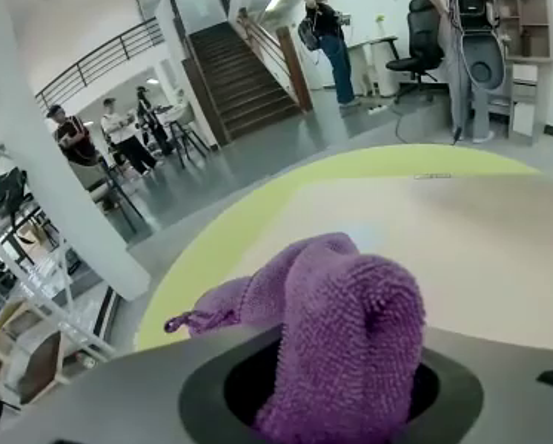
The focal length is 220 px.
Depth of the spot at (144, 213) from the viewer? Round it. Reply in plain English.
It's about 2.2 meters away.
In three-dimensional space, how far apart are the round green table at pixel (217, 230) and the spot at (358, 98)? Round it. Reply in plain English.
roughly 3.2 meters
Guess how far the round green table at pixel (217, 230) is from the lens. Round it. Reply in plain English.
About 0.4 meters.
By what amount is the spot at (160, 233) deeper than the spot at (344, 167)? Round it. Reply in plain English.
Just about 1.3 meters.
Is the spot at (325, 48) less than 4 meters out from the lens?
Yes.
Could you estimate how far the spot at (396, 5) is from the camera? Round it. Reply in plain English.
Estimated at 1.7 meters.
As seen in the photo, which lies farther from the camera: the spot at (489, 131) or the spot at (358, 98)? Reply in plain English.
I think the spot at (358, 98).
